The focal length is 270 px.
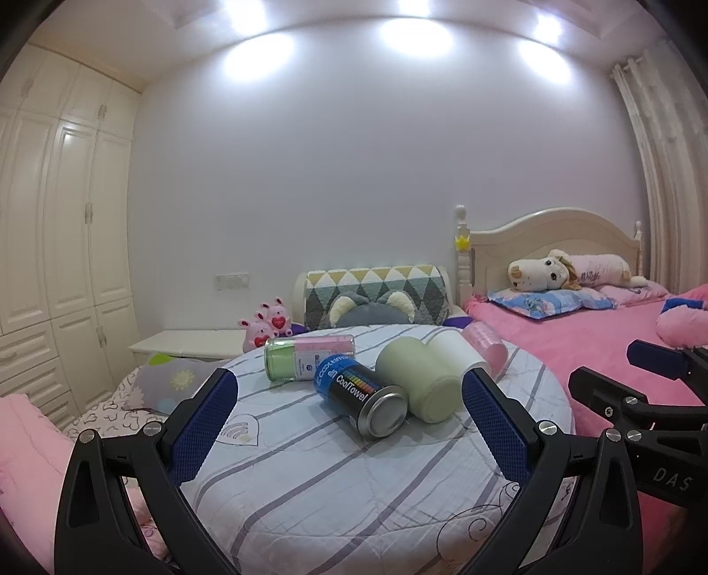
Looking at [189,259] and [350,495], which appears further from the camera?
[189,259]

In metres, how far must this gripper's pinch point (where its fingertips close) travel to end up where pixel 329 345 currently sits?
0.262

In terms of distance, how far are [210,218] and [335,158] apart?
2.643 feet

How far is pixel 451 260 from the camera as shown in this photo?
4.457 ft

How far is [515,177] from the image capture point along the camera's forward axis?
4.074ft

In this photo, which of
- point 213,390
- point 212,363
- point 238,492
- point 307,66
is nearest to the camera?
point 213,390

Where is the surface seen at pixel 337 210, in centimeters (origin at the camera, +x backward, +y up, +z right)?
(-137.1, 41.4, -5.4)

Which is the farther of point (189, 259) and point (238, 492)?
point (189, 259)

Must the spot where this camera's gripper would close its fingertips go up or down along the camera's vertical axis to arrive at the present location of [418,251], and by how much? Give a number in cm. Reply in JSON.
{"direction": "up", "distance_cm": 24.0}

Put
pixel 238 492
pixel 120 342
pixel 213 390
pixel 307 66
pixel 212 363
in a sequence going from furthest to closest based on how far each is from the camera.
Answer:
pixel 120 342 > pixel 307 66 > pixel 212 363 > pixel 238 492 > pixel 213 390

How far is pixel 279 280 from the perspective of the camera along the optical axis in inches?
57.76

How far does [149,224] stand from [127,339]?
0.854m

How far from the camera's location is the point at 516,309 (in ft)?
3.429

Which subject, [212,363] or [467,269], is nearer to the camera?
[212,363]

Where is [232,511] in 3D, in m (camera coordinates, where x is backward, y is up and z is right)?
(-0.154, -0.181, -0.094)

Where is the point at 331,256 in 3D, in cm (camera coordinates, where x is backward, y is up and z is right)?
(-141.7, 17.8, -8.4)

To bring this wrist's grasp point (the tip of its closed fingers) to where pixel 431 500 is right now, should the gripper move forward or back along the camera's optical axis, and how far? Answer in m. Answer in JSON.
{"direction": "forward", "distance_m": 0.030}

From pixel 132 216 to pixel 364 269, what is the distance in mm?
1739

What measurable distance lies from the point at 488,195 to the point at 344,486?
149.9 cm

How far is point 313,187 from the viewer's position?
135.8 cm

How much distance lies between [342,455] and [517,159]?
5.487ft

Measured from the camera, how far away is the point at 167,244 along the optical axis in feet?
4.928

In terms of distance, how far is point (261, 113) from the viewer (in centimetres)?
129.9

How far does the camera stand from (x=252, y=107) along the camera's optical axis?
4.248 feet

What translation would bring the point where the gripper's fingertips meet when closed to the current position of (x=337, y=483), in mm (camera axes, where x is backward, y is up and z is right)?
(-60, -130, -8)

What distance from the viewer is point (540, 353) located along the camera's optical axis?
67.2 cm

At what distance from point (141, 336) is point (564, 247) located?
9.813ft
